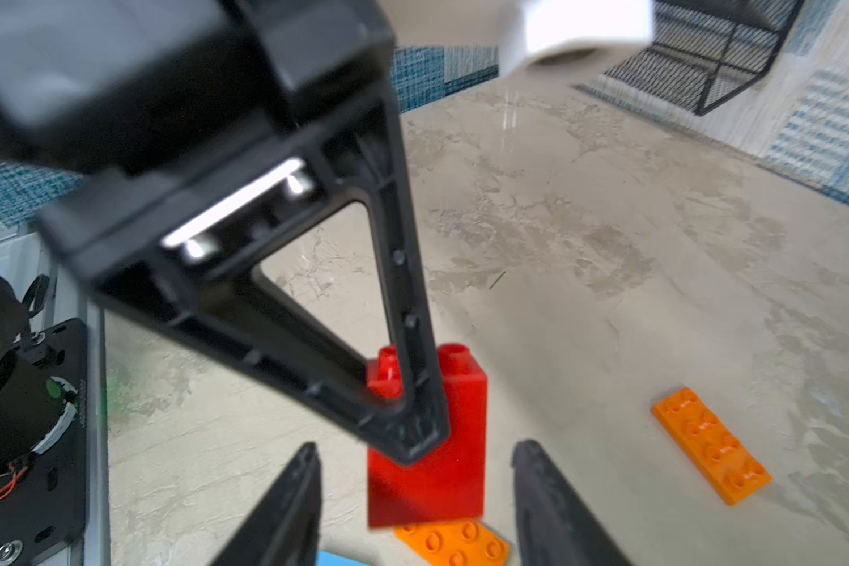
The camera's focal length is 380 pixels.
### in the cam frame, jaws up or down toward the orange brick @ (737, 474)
down

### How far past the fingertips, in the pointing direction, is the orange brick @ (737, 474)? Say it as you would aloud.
ten centimetres

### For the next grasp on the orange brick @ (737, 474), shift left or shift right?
right

